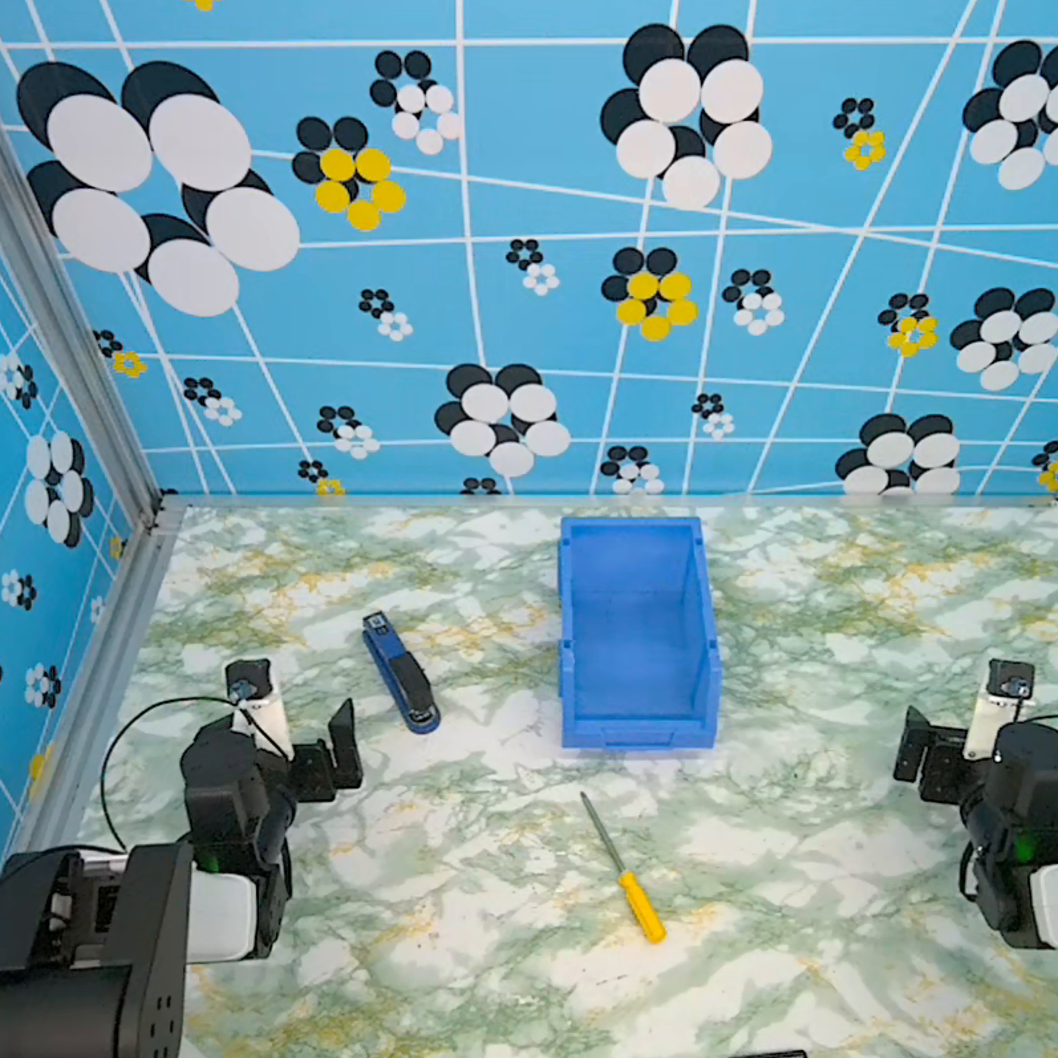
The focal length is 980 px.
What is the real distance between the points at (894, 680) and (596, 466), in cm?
44.0
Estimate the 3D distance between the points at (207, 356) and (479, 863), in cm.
63.4
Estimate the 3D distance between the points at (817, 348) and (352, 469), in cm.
57.7
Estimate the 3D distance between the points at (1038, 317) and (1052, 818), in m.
0.590
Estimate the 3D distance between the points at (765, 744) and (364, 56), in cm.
75.2
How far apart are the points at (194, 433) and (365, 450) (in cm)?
20.6
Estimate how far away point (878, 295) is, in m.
1.038
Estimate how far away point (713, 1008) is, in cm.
84.7
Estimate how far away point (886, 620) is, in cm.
110.6
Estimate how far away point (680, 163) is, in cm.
94.1
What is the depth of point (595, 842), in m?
0.944
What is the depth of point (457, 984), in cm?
85.9
